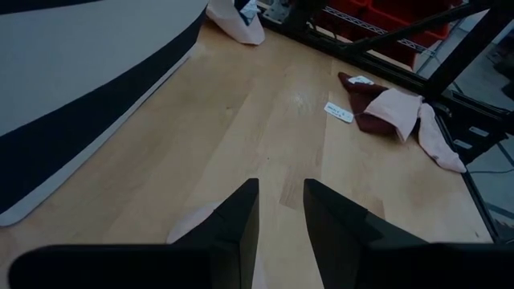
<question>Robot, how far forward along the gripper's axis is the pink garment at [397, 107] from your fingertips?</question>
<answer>13.2 inches.</answer>
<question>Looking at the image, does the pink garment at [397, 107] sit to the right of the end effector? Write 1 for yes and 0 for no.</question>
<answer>1</answer>
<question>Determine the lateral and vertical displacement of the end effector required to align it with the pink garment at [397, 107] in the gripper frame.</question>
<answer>Right by 8.7 inches; down by 1.2 inches.</answer>
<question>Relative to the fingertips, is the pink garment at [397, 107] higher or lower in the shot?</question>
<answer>Higher.</answer>
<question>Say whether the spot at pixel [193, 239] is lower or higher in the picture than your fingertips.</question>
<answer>Lower.</answer>
